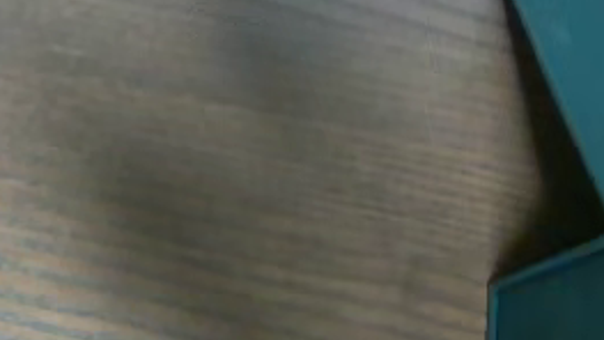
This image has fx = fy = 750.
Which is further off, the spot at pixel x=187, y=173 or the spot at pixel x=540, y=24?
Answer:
The spot at pixel x=540, y=24, it's more distant.
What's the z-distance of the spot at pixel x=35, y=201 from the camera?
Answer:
About 30.6 centimetres.
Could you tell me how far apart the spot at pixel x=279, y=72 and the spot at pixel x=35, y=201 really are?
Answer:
It comes to 12.7 centimetres.
